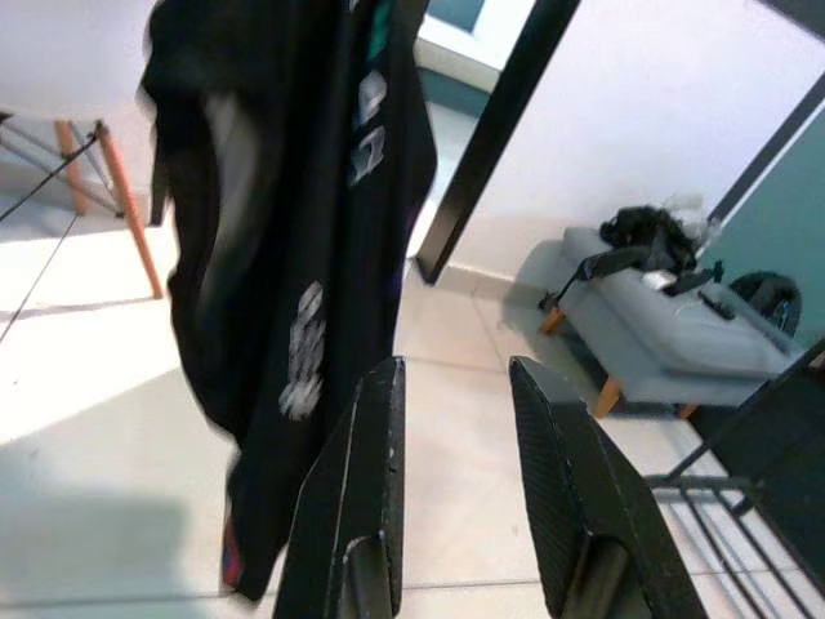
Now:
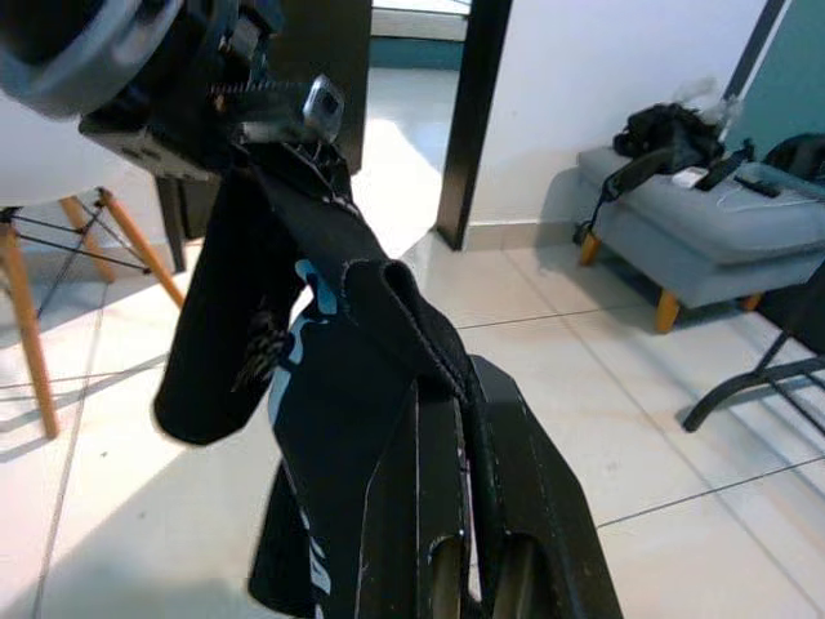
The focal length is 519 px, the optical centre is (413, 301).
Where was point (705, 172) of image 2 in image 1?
[674, 279]
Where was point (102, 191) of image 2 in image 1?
[100, 125]
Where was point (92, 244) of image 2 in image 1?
[73, 172]
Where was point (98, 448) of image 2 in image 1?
[12, 374]
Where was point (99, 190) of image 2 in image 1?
[98, 123]
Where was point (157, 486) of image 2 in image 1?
[62, 430]
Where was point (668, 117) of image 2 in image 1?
[654, 220]
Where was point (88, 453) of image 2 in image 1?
[0, 377]
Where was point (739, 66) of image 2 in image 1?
[728, 193]
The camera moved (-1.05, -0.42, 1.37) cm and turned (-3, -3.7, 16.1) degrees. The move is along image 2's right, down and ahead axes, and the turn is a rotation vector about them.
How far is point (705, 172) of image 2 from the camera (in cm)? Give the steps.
Same point in image 1: (674, 279)
Lens distortion: small
With the camera's turn undone = (674, 279) rotated by (3, 3.7, -16.1) degrees = (698, 171)
Parallax in x = 698 - 705 = -7 px, too small to triangulate
Depth by eye ≈ 119.6 cm
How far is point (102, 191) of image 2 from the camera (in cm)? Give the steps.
Same point in image 1: (100, 125)
Lens distortion: small
With the camera's turn undone = (100, 125) rotated by (3, 3.7, -16.1) degrees = (101, 190)
Parallax in x = 101 - 102 = -1 px, too small to triangulate
Depth by eye ≈ 88.1 cm
